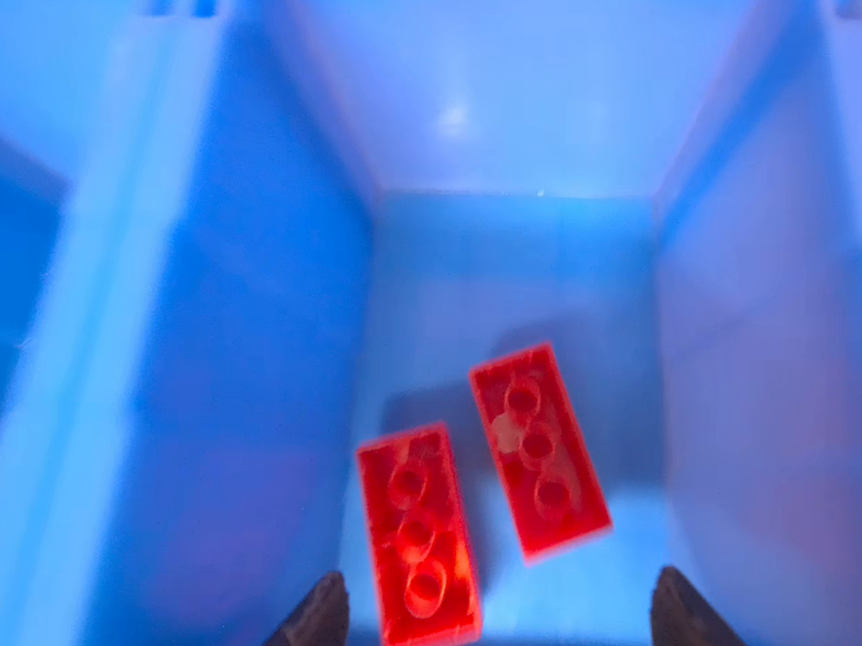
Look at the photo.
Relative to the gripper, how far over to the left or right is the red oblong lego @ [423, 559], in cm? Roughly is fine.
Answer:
2 centimeters to the left.
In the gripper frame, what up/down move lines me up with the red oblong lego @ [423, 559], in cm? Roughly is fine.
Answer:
4 centimeters down.
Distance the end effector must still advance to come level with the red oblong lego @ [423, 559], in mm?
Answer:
About 45 millimeters.
